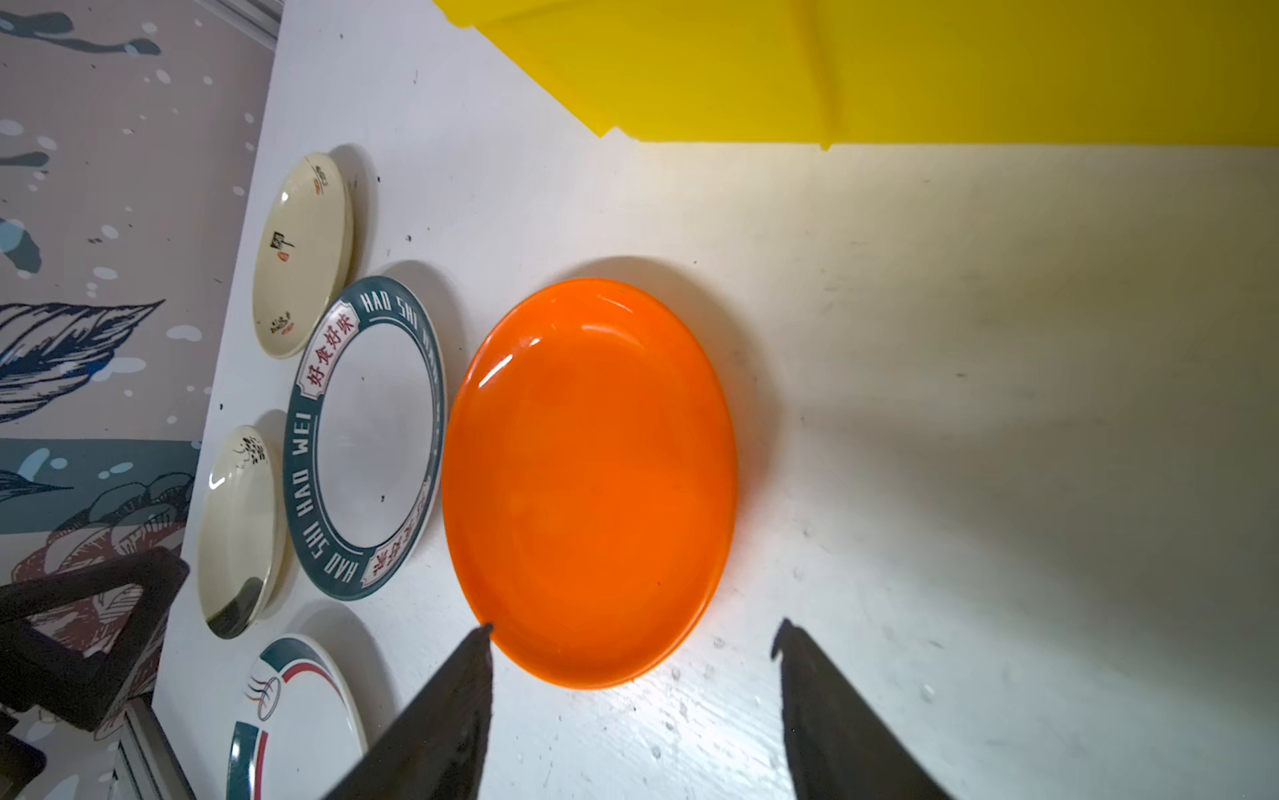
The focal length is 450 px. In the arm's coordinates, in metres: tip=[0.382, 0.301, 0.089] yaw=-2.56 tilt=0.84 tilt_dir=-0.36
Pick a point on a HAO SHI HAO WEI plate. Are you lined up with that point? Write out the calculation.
HAO SHI HAO WEI plate: pixel (366, 404)
Spot straight below the gripper: (756, 586)
Offset right in the image ≈ -0.254 m
Offset up in the image ≈ 0.080 m
Image right, in the arm's axes = (cos(yaw), sin(yaw)) = (cos(-2.56), sin(-2.56)) = (-0.836, -0.549)
Image up, in the arm's axes = (-sin(yaw), cos(yaw)) = (0.549, -0.836)
Move = offset right · image right + offset up · image up = -0.254 · (-0.836, -0.549) + 0.080 · (0.549, -0.836) = (0.256, 0.073) m
New position = tip + move = (0.382, 0.301) + (0.256, 0.073) = (0.638, 0.374) m
Distance to move = √(0.256² + 0.073²) = 0.266 m
Lined up (within 0.02 m)? 0.266 ≥ 0.02, so no
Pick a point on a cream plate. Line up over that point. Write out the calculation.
Cream plate: pixel (304, 248)
Spot straight below the gripper: (756, 586)
Offset right in the image ≈ -0.370 m
Offset up in the image ≈ 0.212 m
Image right, in the arm's axes = (cos(yaw), sin(yaw)) = (cos(-2.56), sin(-2.56)) = (-0.836, -0.549)
Image up, in the arm's axes = (-sin(yaw), cos(yaw)) = (0.549, -0.836)
Move = offset right · image right + offset up · image up = -0.370 · (-0.836, -0.549) + 0.212 · (0.549, -0.836) = (0.426, 0.026) m
New position = tip + move = (0.382, 0.301) + (0.426, 0.026) = (0.808, 0.327) m
Distance to move = √(0.426² + 0.026²) = 0.427 m
Lined up to begin with (within 0.02 m)? 0.427 ≥ 0.02, so no
